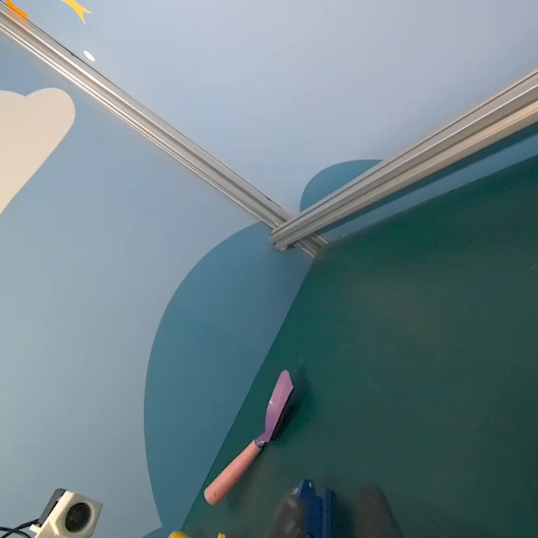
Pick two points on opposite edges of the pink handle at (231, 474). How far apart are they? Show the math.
Real size ≈ 9.9 cm
Endpoints: (207, 500), (258, 446)
Size in the image = √((258 − 207)² + (500 − 446)²) = 74 px
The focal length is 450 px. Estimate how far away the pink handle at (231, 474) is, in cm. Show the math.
Depth = focal length × real size ÷ size in the image = 450 × 9.9 ÷ 74 = 60.2 cm
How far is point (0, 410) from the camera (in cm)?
70.4
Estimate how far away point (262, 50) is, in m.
0.572
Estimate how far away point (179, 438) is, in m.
0.805
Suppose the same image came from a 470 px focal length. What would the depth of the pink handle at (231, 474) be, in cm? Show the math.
Depth = focal length × real size ÷ size in the image = 470 × 9.9 ÷ 74 = 62.9 cm
